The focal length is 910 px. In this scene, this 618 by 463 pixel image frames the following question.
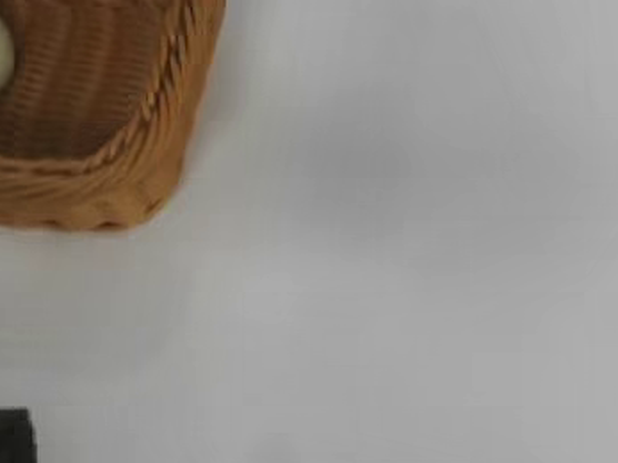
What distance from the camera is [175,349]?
0.37 meters

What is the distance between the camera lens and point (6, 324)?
38.2cm

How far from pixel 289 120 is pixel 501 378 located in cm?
15.1

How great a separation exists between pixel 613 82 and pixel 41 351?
0.28 metres

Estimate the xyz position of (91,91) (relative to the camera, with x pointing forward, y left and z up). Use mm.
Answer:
(432, 101, 65)

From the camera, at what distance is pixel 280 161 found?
1.327 feet

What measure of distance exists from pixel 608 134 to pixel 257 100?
15.9cm

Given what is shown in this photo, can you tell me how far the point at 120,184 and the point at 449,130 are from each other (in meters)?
0.15

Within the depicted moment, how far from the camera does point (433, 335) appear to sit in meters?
0.36

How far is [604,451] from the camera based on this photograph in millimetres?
333

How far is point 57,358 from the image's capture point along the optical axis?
1.225ft

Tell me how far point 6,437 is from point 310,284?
10.62 inches

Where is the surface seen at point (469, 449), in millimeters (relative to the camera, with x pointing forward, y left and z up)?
(339, -61, -83)

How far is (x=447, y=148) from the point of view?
40.0 centimetres

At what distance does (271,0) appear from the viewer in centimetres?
44.4

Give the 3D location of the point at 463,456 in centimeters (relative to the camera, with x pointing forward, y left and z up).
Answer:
(33.8, -5.9, -8.6)

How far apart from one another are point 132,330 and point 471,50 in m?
0.20

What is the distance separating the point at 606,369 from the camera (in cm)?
34.8
